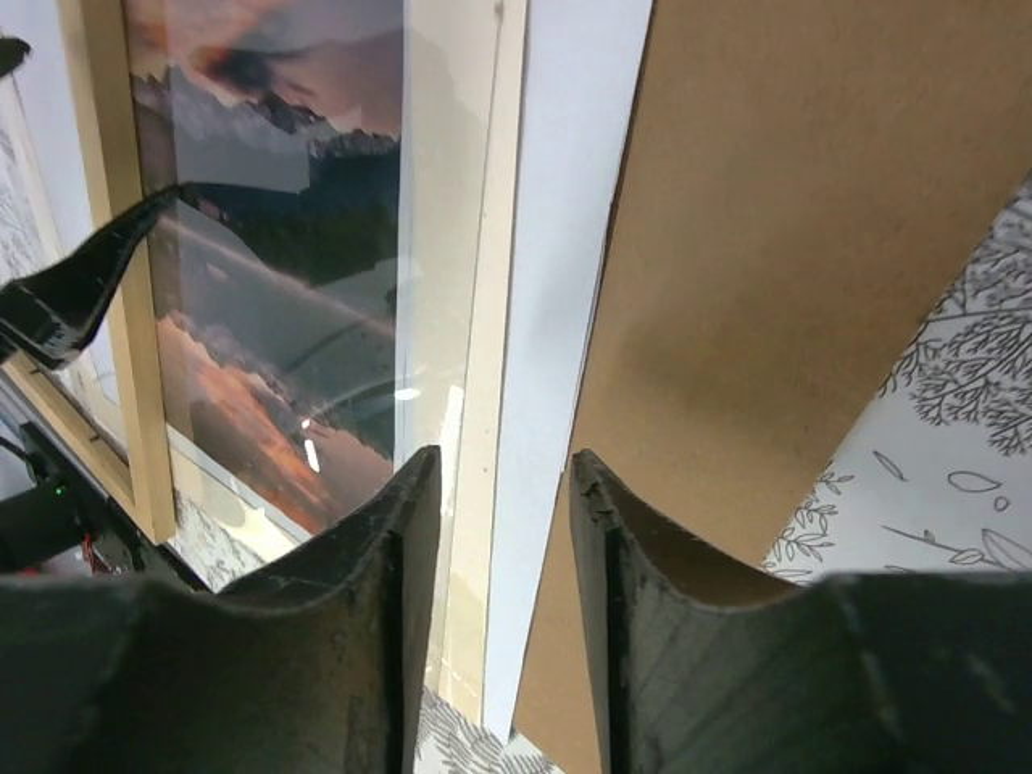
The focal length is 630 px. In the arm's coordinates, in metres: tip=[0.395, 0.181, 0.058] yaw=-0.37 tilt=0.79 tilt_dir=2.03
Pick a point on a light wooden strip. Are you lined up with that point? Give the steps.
Light wooden strip: pixel (91, 24)
Going straight down, the gripper lands at: (590, 407)
Error right in the image ≈ -0.220 m
Error up in the image ≈ 0.113 m
Image right, in the arm's axes = (cos(yaw), sin(yaw)) = (cos(-0.37), sin(-0.37)) = (0.932, -0.362)
Image up, in the arm's axes = (-sin(yaw), cos(yaw)) = (0.362, 0.932)
Move = error right * image right + error up * image up = -0.220 * (0.932, -0.362) + 0.113 * (0.362, 0.932) = (-0.164, 0.185) m
Goal = tip + move = (0.395, 0.181) + (-0.164, 0.185) = (0.231, 0.366) m
Distance to move = sqrt((-0.164)^2 + 0.185^2) = 0.247 m
Lined up (within 0.02 m)? 0.247 >= 0.02, so no
